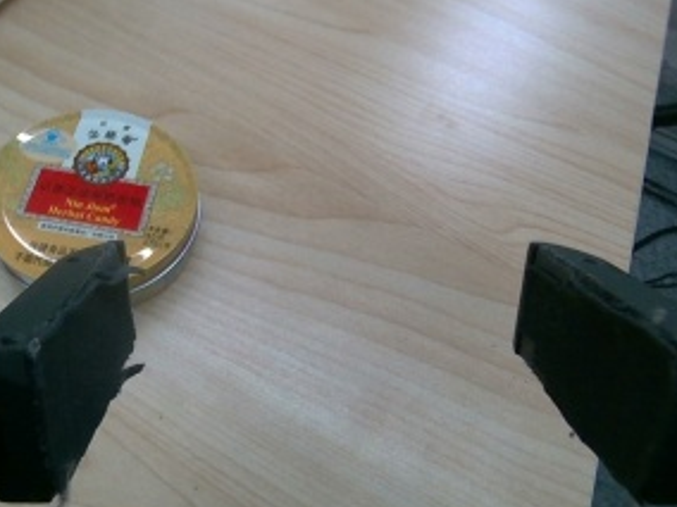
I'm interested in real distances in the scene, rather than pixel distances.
pixel (241, 501) distance from pixel (404, 501) = 0.05 m.
farther from camera (the gold round tin vs pixel (475, 60)) = Pixel (475, 60).
measured depth of pixel (640, 91) = 0.29 m.
